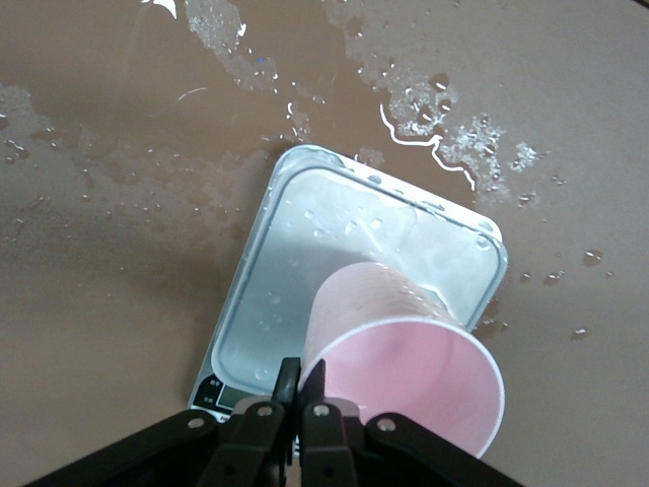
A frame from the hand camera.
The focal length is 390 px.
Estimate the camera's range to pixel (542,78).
23.4 cm
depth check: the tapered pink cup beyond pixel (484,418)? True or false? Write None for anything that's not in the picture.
true
